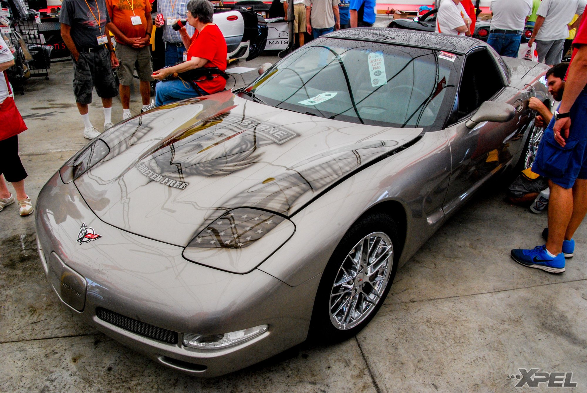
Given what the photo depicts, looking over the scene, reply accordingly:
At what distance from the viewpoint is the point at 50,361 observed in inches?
76.8

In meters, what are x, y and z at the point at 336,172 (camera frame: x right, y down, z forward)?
(0.20, -0.11, 1.98)

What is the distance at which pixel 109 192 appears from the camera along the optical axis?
2033mm

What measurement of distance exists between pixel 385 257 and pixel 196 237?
100cm

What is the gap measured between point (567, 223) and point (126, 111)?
4709mm

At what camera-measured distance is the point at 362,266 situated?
2018mm

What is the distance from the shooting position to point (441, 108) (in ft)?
8.32

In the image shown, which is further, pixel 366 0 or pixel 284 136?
pixel 366 0

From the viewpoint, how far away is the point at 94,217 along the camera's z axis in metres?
1.90

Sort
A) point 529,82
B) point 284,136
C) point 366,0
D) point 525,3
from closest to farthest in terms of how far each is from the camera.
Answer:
point 284,136 → point 529,82 → point 525,3 → point 366,0

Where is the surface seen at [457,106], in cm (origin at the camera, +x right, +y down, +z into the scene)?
(102, -56, 261)

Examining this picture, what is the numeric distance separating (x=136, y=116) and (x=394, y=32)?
1949 millimetres

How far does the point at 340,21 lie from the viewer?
8383 millimetres

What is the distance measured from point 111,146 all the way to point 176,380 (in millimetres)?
1357

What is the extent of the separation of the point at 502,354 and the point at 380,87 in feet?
5.45

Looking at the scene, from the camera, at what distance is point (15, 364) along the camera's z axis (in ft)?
6.31

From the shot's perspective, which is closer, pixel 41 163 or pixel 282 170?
pixel 282 170

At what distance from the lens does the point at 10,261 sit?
2.61 meters

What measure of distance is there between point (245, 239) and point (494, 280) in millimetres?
1790

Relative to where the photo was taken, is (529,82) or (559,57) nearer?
(529,82)

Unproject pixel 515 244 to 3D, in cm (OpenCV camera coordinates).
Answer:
(162, 35, 307)

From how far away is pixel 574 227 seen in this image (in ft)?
9.41

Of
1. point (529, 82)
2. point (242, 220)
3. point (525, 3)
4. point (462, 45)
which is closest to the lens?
point (242, 220)
